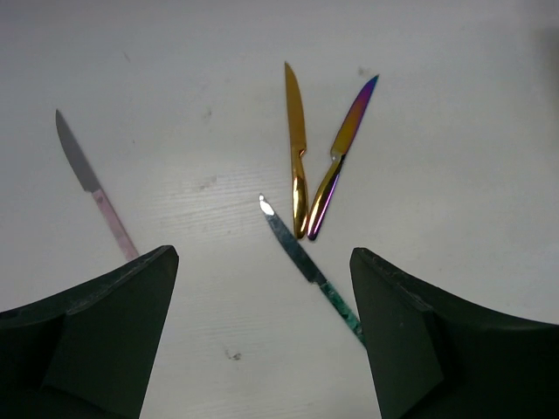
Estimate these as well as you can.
(1) From the camera's point of view, which way should the gripper move to get away from the slim iridescent knife at column 346, row 134, right or left?
1: right
2: left
Solution: 2
(2) From the wrist camera's view, on which side of the gripper, right or left, could another object sit while sharing the slim iridescent knife at column 346, row 134's side?
1: right
2: left
Solution: 1
